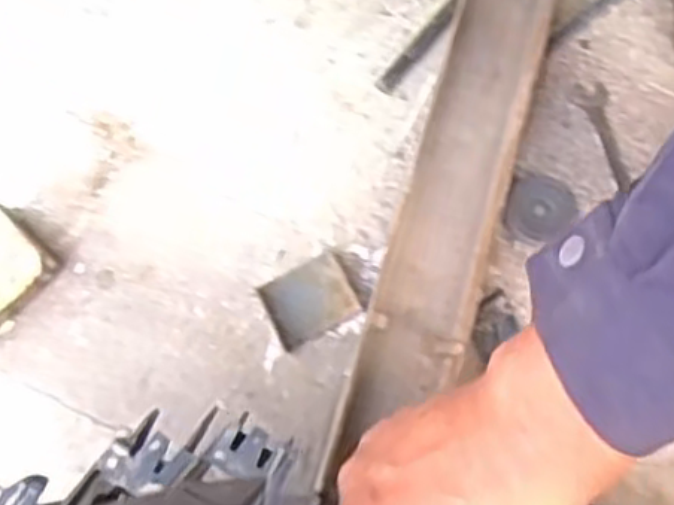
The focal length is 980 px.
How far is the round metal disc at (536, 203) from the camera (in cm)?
122.3
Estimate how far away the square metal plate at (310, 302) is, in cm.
117.7
